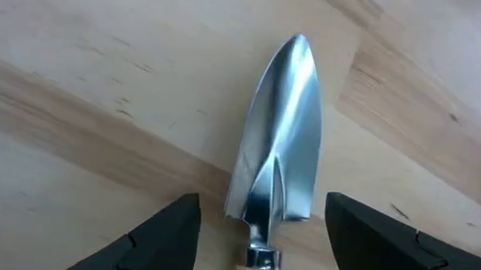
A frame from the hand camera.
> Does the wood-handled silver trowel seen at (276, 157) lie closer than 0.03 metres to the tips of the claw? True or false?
True
